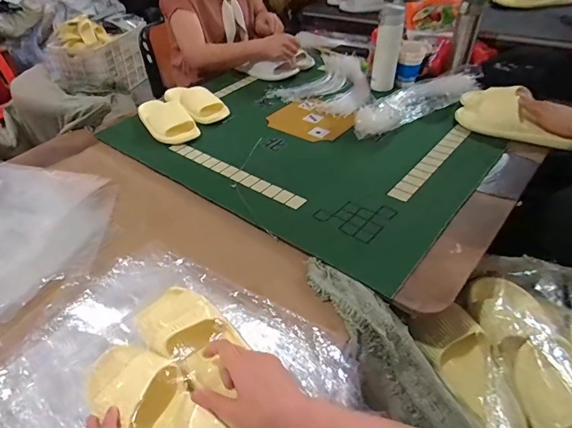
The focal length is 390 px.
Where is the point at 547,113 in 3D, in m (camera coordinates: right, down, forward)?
(0.555, -0.221, 0.930)

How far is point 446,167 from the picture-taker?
35.00 inches

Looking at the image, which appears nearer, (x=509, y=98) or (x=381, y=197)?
(x=381, y=197)

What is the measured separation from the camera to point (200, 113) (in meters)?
1.038

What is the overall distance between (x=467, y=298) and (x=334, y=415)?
45.1cm

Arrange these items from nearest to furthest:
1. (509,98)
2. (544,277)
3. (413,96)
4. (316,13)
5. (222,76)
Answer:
(544,277), (509,98), (413,96), (222,76), (316,13)

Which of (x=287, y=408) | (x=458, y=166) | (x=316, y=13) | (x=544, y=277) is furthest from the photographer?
(x=316, y=13)

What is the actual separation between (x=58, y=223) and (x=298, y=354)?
0.529m

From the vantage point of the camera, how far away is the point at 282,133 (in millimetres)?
1019

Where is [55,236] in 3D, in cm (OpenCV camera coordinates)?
(-44.3, 4.3, 68.7)

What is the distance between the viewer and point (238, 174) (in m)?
0.876

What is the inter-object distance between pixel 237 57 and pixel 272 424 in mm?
1145

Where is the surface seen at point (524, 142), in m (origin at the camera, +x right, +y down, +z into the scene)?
(0.525, -0.164, 0.962)

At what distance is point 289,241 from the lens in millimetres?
719

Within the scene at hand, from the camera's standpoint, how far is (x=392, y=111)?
1.020 m

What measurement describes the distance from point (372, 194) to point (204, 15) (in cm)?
93.2

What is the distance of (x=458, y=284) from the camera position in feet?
2.129

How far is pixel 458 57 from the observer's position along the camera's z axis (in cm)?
125.5

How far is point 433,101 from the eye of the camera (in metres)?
1.137

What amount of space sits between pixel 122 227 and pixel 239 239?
0.241 metres

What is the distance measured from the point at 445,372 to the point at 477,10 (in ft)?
3.209

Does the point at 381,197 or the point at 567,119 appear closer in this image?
the point at 381,197

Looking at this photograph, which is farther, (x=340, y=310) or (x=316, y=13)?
(x=316, y=13)
